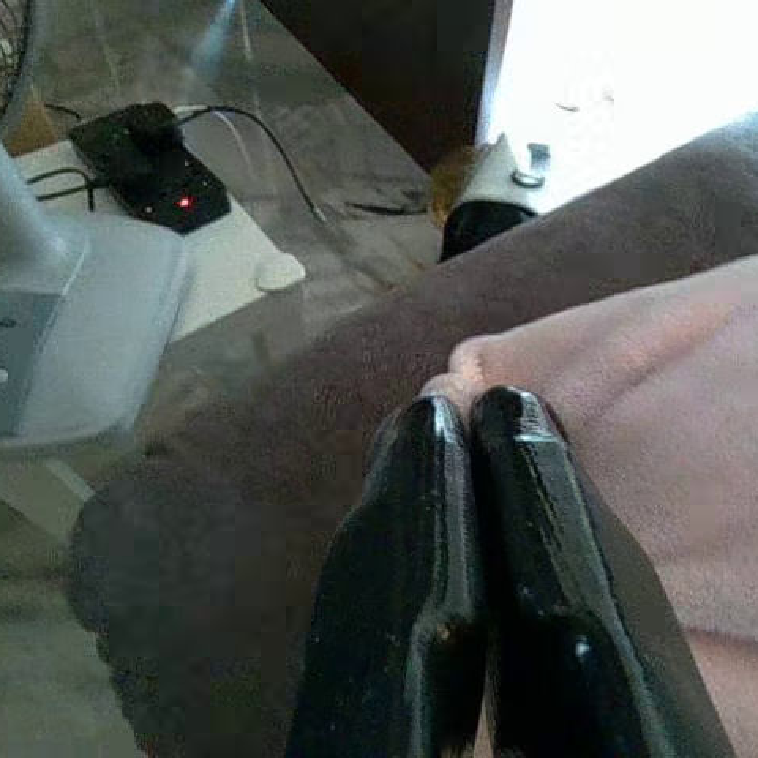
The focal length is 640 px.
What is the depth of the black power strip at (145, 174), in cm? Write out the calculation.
Physical span ≈ 9.2 cm
Opposite edges: (116, 194), (185, 147)
Apparent span = √((185 - 116)² + (194 - 147)²) = 83 px
Depth = focal length · physical span / apparent span = 640 · 9.2 / 83 = 70.9 cm
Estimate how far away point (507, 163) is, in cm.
92.8
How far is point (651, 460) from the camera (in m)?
0.094
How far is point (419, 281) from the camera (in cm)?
35.2
